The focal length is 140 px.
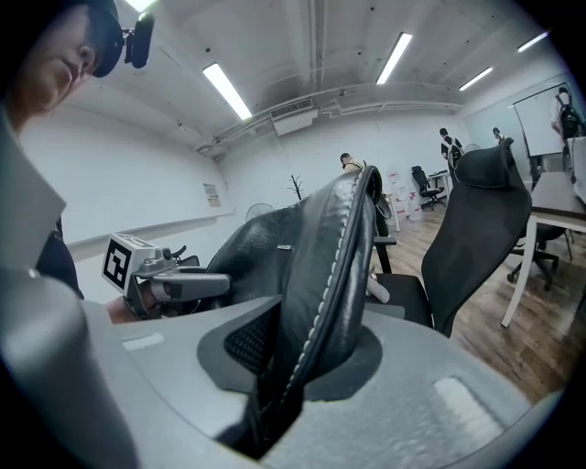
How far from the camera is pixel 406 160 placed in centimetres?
275.7

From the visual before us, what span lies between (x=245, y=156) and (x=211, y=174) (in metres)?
0.971

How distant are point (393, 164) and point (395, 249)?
2416 millimetres

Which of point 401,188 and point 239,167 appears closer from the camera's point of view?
point 401,188

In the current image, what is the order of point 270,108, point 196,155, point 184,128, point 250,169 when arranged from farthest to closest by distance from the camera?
point 250,169
point 196,155
point 270,108
point 184,128

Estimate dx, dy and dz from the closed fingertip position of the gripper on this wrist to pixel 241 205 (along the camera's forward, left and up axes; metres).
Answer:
(3.311, 1.357, 0.733)

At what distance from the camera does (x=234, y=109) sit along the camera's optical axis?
63.85 inches

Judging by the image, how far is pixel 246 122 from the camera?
2414mm

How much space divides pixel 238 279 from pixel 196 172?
325.6 cm

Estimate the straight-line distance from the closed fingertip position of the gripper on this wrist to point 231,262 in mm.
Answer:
100

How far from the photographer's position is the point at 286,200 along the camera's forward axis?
3270 mm

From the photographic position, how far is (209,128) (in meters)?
2.142

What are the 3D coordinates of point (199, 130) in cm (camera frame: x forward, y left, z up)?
(203.9, 186.1, 199.0)

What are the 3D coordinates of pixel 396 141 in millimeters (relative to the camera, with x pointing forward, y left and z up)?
(2720, -2660, 2342)

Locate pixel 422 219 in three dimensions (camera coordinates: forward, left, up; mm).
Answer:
(2303, -2710, 265)

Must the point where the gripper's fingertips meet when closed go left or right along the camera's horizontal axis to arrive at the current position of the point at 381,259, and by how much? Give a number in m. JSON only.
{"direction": "right", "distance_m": 0.559}

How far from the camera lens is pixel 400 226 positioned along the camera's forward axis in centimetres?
247.0

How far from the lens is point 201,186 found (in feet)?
8.265

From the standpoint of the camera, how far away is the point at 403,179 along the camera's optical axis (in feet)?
9.324

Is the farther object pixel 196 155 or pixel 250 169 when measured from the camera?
pixel 250 169

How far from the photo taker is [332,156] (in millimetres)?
2996

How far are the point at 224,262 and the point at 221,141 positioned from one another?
3.159 meters

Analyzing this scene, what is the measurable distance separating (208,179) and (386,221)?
4102mm

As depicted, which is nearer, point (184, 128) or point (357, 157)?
point (184, 128)

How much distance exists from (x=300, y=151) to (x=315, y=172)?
25.01 inches

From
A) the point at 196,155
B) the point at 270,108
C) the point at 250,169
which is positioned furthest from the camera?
the point at 250,169

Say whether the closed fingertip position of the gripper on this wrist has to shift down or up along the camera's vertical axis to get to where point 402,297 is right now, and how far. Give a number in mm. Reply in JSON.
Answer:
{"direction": "down", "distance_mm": 277}
